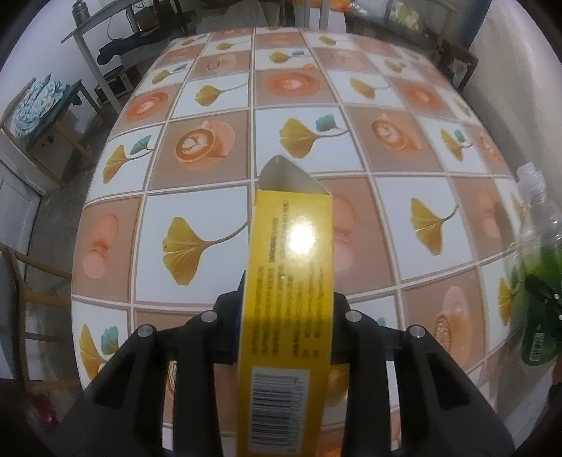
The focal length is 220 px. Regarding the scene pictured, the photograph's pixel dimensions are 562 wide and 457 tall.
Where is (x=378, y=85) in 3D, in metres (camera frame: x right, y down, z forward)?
(0.132, -0.189, 0.232)

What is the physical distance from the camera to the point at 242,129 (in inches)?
7.56

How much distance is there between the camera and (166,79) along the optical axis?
24.7cm

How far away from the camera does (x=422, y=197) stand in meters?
0.162

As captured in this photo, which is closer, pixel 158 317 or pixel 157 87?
pixel 158 317

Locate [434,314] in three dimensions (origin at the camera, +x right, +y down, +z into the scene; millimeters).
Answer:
(116, 69, 124)

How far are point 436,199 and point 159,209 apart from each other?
242 millimetres

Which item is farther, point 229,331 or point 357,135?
point 357,135

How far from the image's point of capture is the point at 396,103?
8.48 inches

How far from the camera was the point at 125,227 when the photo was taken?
0.487 ft

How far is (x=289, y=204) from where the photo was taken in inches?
3.40

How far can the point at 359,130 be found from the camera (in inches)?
7.57

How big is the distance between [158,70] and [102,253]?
336mm

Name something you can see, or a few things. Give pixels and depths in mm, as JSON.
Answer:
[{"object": "patterned tablecloth", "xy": [197, 207], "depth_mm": 158}, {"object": "yellow medicine box", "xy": [290, 281], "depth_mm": 74}]

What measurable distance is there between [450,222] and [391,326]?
0.356 feet

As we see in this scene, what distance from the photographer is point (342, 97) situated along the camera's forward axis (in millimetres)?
215

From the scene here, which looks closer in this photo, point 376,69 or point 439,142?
point 439,142

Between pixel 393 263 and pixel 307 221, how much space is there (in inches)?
3.78
